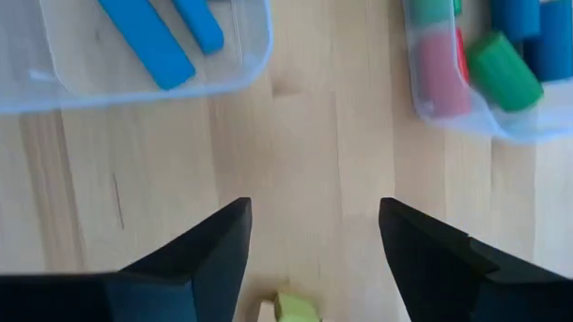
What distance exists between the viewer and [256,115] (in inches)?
8.92

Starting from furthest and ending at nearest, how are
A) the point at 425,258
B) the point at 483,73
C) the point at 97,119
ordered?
the point at 483,73
the point at 97,119
the point at 425,258

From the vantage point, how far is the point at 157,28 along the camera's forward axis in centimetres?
19.1

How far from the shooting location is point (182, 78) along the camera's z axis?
0.649 feet

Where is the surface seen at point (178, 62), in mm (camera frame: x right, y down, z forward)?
(-69, -63, 196)

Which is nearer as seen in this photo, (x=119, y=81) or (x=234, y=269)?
(x=234, y=269)

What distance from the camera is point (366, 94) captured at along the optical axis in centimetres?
23.9

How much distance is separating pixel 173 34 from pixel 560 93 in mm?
329

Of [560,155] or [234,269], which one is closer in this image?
[234,269]

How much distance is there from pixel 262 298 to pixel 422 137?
0.183 meters

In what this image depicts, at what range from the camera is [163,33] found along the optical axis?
192 millimetres

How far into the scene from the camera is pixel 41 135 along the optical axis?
0.668 ft

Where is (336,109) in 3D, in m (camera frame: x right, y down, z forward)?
(0.039, -0.040, 0.236)

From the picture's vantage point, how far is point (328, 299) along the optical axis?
0.253 meters

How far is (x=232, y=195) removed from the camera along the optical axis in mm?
230

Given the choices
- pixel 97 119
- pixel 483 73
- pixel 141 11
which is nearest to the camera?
pixel 141 11

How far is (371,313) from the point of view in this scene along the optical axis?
262 millimetres

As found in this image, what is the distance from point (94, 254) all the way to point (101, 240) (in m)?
0.011

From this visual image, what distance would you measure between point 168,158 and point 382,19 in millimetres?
191

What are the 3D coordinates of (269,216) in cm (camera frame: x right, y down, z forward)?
(-1.3, 4.2, 23.7)

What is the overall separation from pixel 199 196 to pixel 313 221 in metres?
0.089

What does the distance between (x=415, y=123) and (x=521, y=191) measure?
0.416 feet
